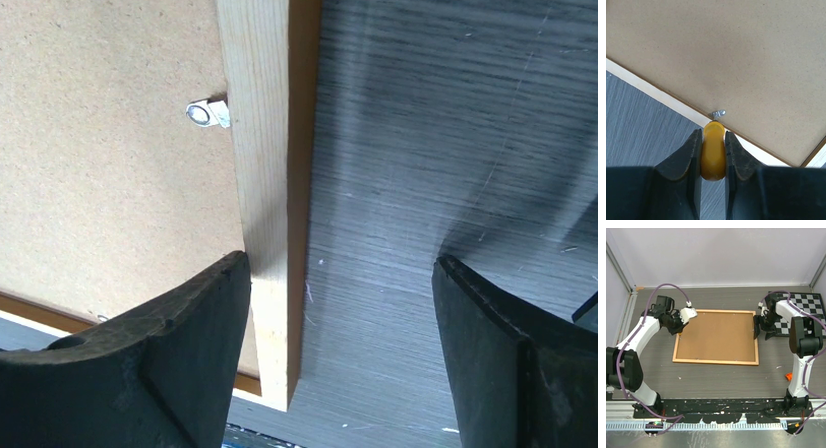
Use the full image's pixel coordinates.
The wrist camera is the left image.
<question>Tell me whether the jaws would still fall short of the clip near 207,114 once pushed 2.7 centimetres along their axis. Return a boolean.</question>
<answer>False</answer>
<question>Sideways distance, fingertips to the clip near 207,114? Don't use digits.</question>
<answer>Left by three centimetres</answer>
